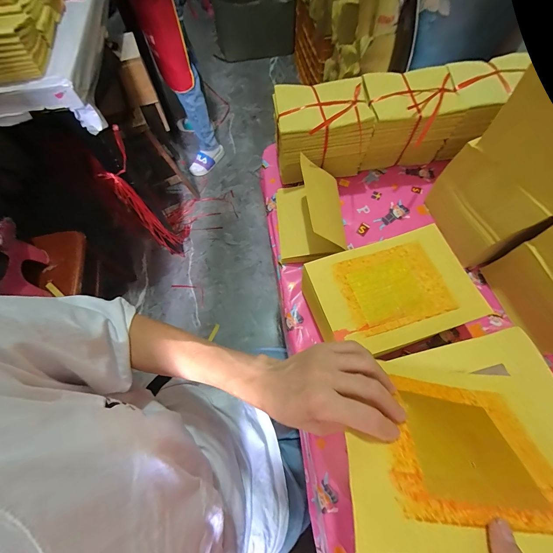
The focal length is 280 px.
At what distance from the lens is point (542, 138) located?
1.162ft

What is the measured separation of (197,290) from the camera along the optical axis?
52.05 inches

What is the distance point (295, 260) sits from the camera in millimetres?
509

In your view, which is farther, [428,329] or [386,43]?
[386,43]

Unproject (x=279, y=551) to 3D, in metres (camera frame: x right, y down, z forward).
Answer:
(0.006, 0.474, 0.483)

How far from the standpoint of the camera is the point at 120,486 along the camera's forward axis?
204mm

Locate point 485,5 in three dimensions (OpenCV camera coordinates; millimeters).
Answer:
(672, -870, 900)

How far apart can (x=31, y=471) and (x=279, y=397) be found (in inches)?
6.82

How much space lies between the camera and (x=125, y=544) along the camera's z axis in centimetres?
18.7

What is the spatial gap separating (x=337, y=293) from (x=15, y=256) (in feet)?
2.968

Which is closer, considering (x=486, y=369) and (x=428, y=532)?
(x=428, y=532)

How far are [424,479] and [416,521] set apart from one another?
3.1cm

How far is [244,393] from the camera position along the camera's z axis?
282 millimetres

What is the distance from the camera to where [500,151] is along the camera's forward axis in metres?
0.395

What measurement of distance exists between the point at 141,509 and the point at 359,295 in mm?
341

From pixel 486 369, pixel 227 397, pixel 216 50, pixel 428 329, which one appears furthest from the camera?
pixel 216 50

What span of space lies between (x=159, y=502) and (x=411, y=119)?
2.041ft

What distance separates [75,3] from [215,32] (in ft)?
4.767

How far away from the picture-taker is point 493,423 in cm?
27.7

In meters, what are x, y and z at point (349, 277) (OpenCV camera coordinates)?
(0.111, 0.001, 0.428)

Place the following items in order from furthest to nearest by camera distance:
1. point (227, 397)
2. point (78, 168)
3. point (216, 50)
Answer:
point (216, 50)
point (78, 168)
point (227, 397)

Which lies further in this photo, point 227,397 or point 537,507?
point 227,397

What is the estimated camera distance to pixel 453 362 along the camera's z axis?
33.8cm
